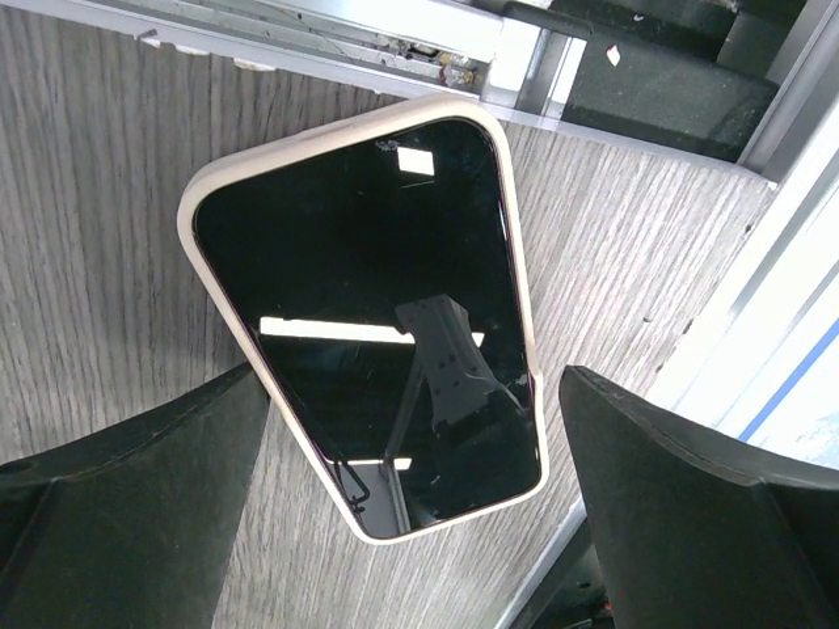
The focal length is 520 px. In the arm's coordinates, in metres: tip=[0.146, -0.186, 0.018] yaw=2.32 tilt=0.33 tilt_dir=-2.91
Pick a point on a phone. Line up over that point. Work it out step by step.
Phone: at (354, 245)
Going straight down, the gripper lands at: (411, 375)
Error right in the picture ≈ -0.014 m
Error up in the picture ≈ 0.043 m
Picture right, in the arm's axes = (cos(yaw), sin(yaw)) = (cos(2.32), sin(2.32)) = (-0.681, 0.732)
Picture up, in the arm's axes = (-sin(yaw), cos(yaw)) = (-0.732, -0.681)
Move = error right · picture right + error up · picture up = -0.014 · (-0.681, 0.732) + 0.043 · (-0.732, -0.681) = (-0.022, -0.040) m
New position = tip + move = (0.146, -0.186) + (-0.022, -0.040) = (0.124, -0.226) m
Distance to move = √((-0.022)² + (-0.040)²) = 0.046 m
Lined up before the move (within 0.02 m)? 0.046 ≥ 0.02, so no
